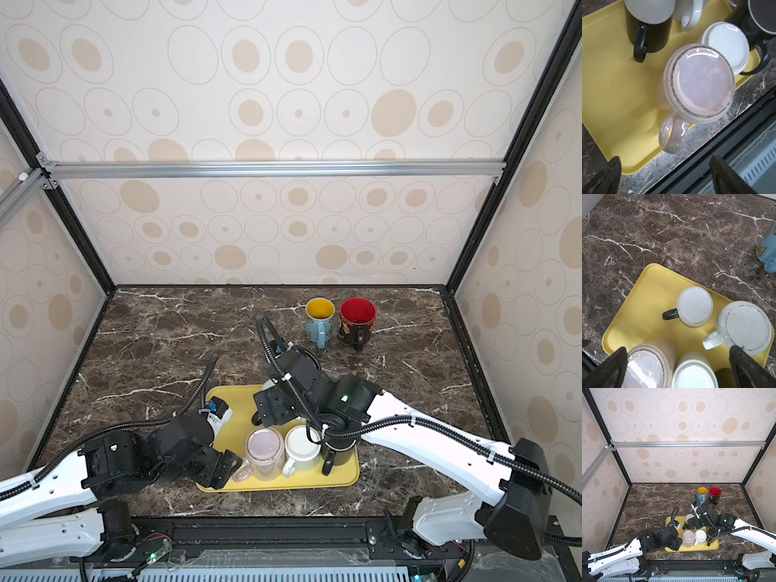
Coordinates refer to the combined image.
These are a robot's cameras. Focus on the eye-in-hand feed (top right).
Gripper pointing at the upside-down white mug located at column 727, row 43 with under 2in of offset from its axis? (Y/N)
N
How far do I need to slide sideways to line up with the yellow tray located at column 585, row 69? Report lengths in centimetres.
left: 14.6
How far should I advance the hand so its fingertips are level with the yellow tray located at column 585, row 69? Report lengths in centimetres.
14.8
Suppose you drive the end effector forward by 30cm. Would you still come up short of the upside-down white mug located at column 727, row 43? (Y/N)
N
